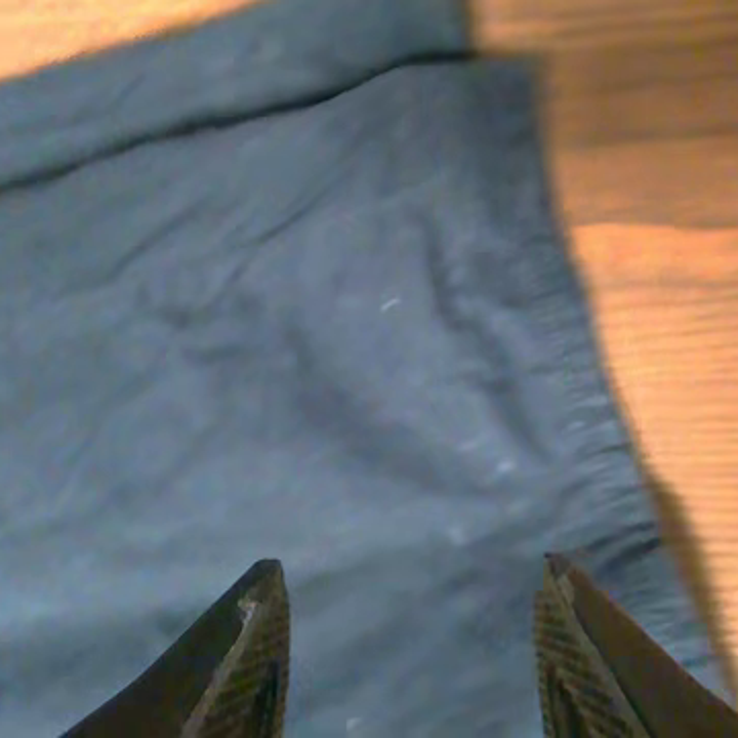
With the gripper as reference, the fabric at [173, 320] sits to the left.
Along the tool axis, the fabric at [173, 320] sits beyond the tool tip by 15.4 cm.
